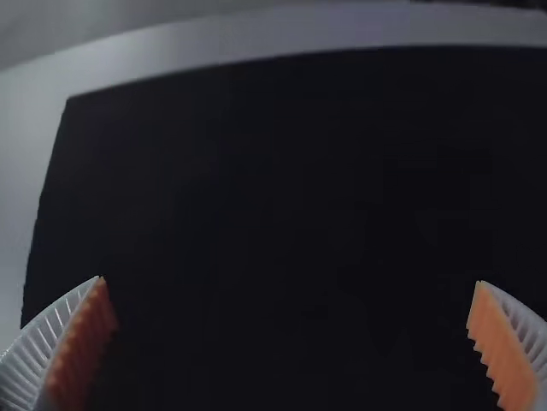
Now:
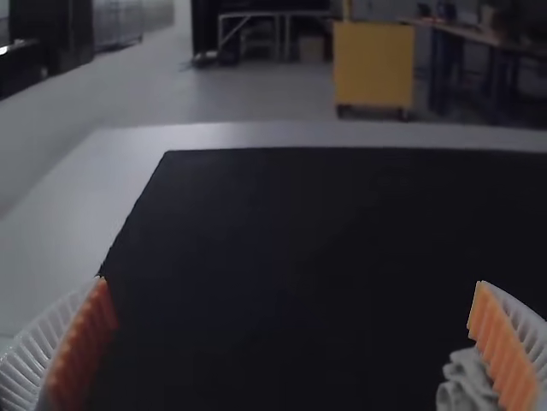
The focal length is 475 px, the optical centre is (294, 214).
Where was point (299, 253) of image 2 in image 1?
[239, 266]
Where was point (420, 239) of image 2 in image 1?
[387, 220]
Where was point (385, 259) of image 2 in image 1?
[347, 264]
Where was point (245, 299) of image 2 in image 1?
[186, 360]
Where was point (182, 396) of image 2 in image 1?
out of view
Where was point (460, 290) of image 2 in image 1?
[444, 309]
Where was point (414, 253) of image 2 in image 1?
[383, 248]
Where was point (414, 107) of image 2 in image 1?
out of view
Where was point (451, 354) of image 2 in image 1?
out of view
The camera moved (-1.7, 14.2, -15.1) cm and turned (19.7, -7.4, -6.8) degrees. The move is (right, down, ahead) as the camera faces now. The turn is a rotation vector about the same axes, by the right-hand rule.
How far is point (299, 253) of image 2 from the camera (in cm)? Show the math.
In image 1: (239, 266)
Lens distortion: small
Without the rotation = (239, 266) rotated by (-19.7, 7.4, 6.8) degrees = (282, 440)
Shift in y = 440 - 253 = 187 px
Pixels from centre = 440 - 214 = 226 px
Depth = (focal length * move down - pixels from centre * move ahead) / shift = (475 * 14.2 - 226 * (-15.1)) / 187 = (6745 - (-3412.6)) / 187 = 10157.6 / 187 = 54.3 cm
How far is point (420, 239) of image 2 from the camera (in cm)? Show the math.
In image 1: (387, 220)
Lens distortion: small
Without the rotation = (387, 220) rotated by (-19.7, 7.4, 6.8) degrees = (451, 411)
Shift in y = 411 - 239 = 172 px
Pixels from centre = 411 - 214 = 197 px
Depth = (focal length * move down - pixels from centre * move ahead) / shift = (475 * 14.2 - 197 * (-15.1)) / 172 = (6745 - (-2974.7)) / 172 = 9719.7 / 172 = 56.5 cm
